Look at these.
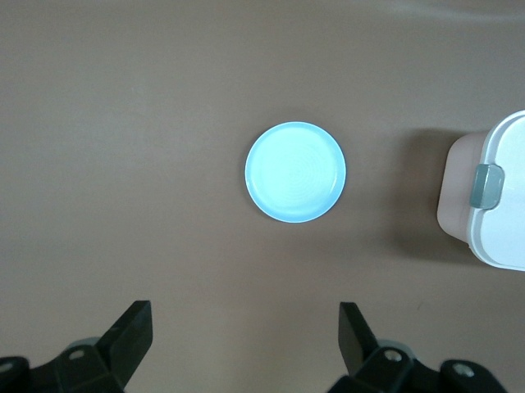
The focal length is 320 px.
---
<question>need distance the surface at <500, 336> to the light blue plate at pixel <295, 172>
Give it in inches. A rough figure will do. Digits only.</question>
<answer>22</answer>
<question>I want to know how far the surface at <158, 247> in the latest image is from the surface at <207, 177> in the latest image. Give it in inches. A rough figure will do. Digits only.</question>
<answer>7</answer>
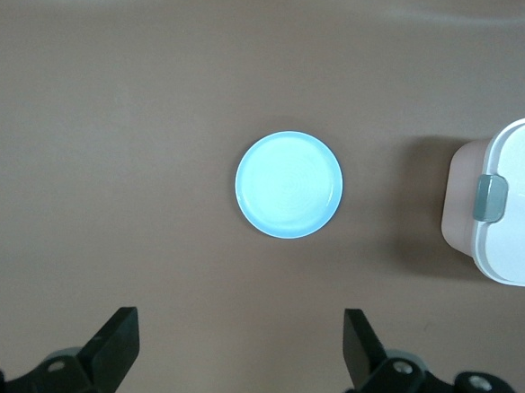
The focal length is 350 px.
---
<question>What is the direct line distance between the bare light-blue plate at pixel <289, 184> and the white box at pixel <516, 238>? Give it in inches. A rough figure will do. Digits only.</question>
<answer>14</answer>
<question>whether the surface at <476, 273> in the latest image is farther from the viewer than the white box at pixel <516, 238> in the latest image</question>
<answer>yep</answer>
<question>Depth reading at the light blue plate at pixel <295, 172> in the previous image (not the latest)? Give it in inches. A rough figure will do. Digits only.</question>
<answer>24</answer>
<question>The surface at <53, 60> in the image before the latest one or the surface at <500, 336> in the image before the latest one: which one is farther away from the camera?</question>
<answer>surface at <500, 336> in the image before the latest one</answer>
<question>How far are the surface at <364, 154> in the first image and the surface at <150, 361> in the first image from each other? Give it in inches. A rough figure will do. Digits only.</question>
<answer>23</answer>
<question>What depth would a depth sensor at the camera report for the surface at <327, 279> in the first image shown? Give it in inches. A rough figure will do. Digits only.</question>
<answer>25</answer>
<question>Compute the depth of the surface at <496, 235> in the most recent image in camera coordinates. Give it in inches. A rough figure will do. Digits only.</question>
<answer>19</answer>
